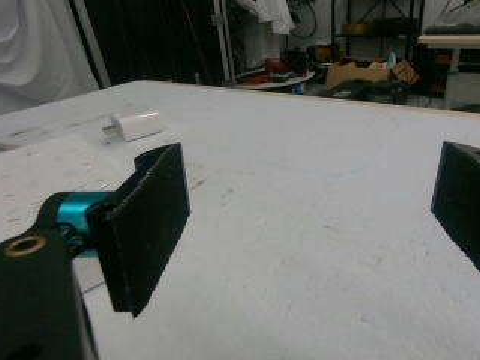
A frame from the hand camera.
Which direction, right or left, gets the charger over to the white power strip? Answer: left
Is the charger less broad than 80 mm? True or false? Answer: true
